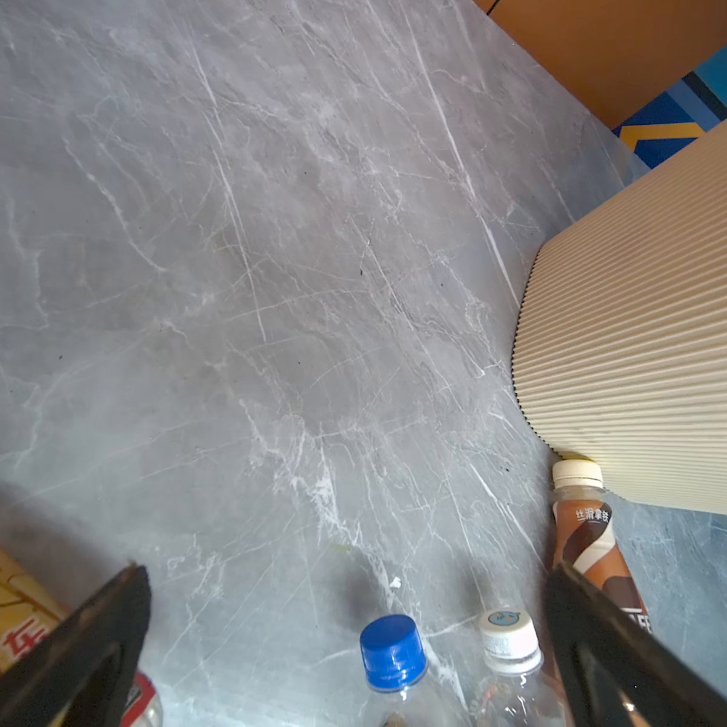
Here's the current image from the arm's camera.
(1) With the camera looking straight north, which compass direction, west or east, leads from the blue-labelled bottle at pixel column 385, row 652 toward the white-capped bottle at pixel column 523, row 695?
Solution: east
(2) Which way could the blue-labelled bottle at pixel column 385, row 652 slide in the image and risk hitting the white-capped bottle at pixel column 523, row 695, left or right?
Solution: right
